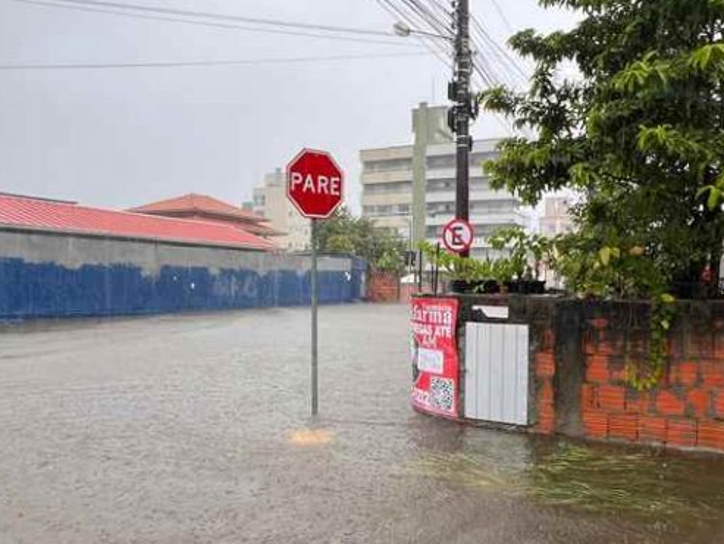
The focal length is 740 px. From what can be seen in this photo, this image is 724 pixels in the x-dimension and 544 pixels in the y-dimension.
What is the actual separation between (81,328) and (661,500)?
17940 mm

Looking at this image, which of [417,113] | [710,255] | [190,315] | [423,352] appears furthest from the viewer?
[417,113]

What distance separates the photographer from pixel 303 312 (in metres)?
30.3

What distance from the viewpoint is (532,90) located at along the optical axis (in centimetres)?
670

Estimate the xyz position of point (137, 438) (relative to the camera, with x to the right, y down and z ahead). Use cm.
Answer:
(-205, 153, 689)

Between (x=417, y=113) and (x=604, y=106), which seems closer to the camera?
(x=604, y=106)

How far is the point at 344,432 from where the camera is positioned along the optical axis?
7.08 metres

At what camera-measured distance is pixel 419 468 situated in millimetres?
5813

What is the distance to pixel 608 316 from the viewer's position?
6354mm

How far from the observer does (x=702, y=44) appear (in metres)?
5.30

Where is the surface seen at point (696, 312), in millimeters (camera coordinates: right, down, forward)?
(2773, 334, 5999)

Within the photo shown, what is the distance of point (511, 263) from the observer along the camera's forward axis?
7.25 meters

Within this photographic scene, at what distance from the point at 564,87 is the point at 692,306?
2207mm

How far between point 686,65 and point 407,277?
39990 mm

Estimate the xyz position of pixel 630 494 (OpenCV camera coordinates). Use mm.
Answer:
(1861, 1534, 5011)

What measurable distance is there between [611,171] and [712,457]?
7.97 ft

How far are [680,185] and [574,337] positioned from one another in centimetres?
163

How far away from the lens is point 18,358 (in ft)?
43.1

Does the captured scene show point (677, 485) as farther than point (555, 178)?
No

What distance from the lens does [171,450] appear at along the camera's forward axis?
6.45m

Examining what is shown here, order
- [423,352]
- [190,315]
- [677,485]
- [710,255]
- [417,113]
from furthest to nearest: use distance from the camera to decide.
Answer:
1. [417,113]
2. [190,315]
3. [423,352]
4. [710,255]
5. [677,485]

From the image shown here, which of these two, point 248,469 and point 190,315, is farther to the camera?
point 190,315

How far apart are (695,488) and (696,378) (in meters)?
1.26
